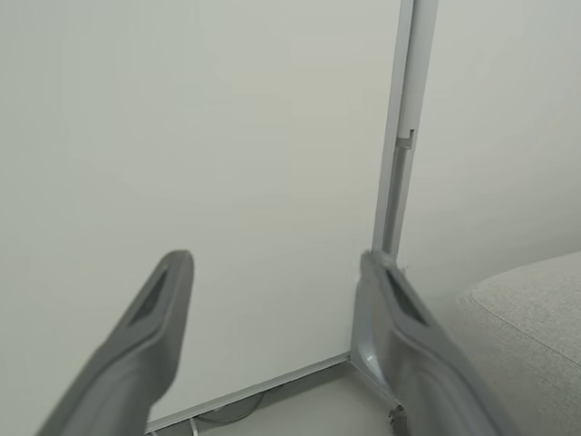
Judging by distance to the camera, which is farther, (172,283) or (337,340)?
(337,340)

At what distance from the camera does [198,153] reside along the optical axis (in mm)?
577

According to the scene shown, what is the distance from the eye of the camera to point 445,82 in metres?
0.762

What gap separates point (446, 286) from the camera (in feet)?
3.104

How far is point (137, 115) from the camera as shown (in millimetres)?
525

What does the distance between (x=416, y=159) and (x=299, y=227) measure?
256mm

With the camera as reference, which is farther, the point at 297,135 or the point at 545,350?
the point at 297,135

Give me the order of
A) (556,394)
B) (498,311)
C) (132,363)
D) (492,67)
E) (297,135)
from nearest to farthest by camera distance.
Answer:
(132,363) < (556,394) < (498,311) < (297,135) < (492,67)

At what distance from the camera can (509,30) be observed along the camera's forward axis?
0.795 m

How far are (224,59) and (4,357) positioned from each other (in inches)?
17.92

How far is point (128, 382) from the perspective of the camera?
2.85 inches

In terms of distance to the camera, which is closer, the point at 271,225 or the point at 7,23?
the point at 7,23

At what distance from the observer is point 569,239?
44.90 inches

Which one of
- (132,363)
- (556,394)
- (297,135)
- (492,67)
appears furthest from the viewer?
(492,67)

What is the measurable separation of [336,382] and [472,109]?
0.584 meters

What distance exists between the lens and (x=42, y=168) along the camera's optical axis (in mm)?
490

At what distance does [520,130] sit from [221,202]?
647mm

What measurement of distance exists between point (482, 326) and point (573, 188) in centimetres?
73.1

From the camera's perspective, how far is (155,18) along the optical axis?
19.86 inches

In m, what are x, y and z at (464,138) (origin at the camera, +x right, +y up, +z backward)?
(0.322, 0.148, -0.830)

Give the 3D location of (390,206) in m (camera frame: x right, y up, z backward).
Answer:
(0.179, 0.021, -0.804)

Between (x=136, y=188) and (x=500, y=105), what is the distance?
68.4cm

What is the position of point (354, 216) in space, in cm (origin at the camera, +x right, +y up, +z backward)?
(10.7, 0.2, -74.6)
